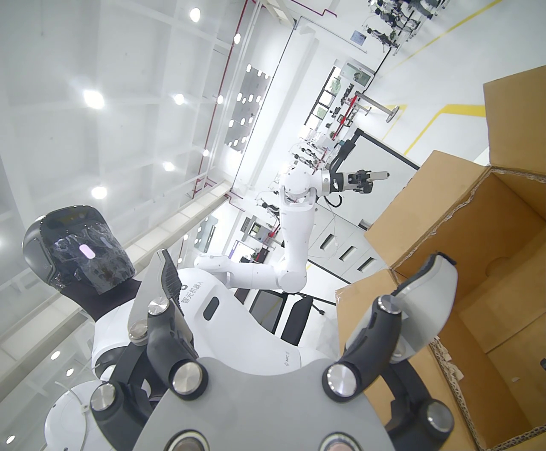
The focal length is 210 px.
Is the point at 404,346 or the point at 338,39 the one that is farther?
the point at 338,39

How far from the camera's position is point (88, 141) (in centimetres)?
310.8

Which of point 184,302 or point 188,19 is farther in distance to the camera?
point 188,19

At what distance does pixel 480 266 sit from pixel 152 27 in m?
4.741

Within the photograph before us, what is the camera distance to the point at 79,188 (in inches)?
129.77

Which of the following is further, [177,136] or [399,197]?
[177,136]

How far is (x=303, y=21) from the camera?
4.353 meters

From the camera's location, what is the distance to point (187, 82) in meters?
4.088

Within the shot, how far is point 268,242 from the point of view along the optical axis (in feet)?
18.497

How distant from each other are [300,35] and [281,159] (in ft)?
9.246

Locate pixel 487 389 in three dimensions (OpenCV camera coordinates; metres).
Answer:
(0.277, 0.201, 0.243)

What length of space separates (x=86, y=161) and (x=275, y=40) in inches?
185.81

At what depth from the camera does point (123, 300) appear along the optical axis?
0.457 metres

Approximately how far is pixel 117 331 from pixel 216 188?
6083 millimetres

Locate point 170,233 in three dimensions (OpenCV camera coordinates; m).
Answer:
(-2.223, 0.129, 4.716)

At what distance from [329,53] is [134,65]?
158.29 inches

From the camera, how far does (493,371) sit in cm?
28.2

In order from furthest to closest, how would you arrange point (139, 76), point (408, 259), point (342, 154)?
point (139, 76), point (342, 154), point (408, 259)

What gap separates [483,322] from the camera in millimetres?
342

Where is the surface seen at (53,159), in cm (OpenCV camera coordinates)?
(-305.3, -99.0, 280.0)

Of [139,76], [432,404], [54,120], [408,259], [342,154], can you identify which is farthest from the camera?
[139,76]

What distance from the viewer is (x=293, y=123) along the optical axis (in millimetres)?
5305

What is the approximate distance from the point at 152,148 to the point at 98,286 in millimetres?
4548
